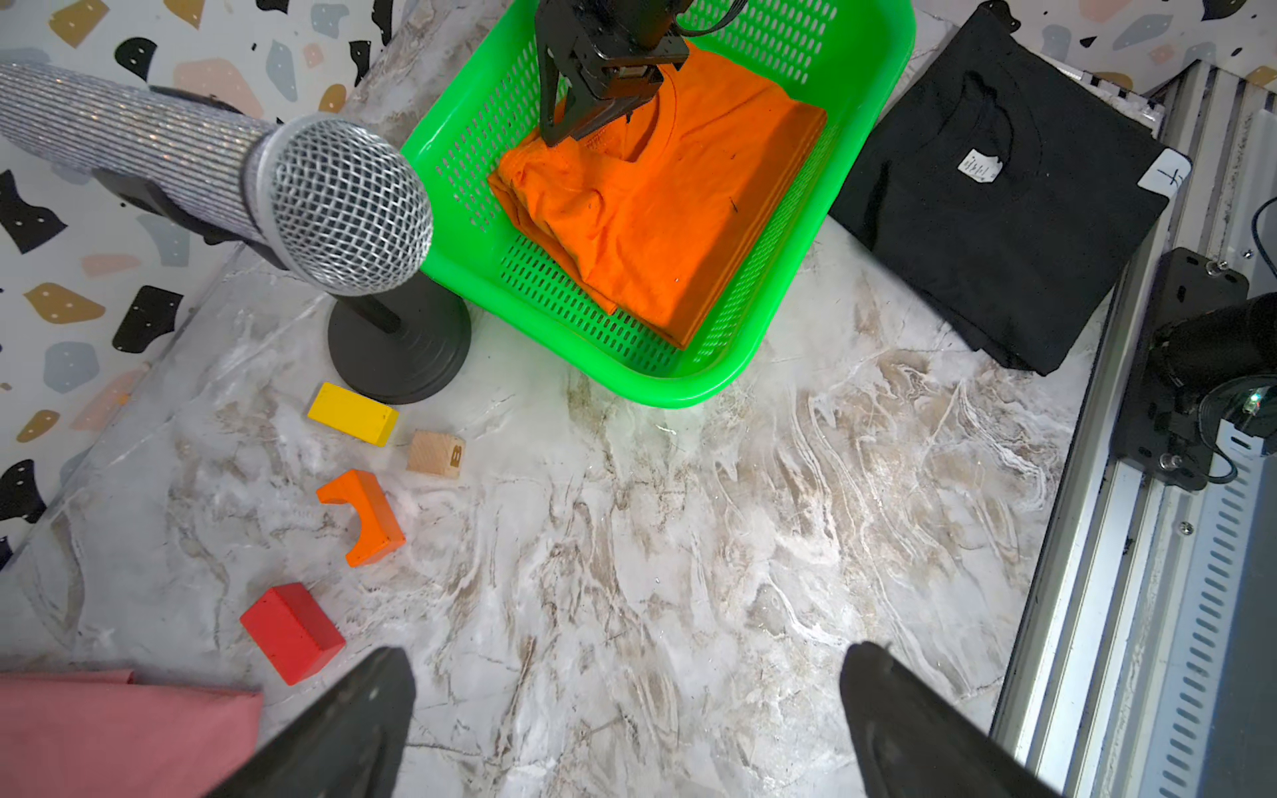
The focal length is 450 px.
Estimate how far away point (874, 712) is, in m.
0.084
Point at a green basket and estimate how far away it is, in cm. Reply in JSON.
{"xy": [835, 51], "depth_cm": 37.5}
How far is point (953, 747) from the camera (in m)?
0.066
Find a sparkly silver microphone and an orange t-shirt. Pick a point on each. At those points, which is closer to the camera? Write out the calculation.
Sparkly silver microphone: pixel (308, 187), depth ≈ 13.2 cm
Orange t-shirt: pixel (649, 203), depth ≈ 38.2 cm
Comparison: 13.2 < 38.2
Closer to the camera: sparkly silver microphone
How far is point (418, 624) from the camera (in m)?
0.330
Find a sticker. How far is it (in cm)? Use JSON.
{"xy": [982, 167], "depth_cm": 42.0}
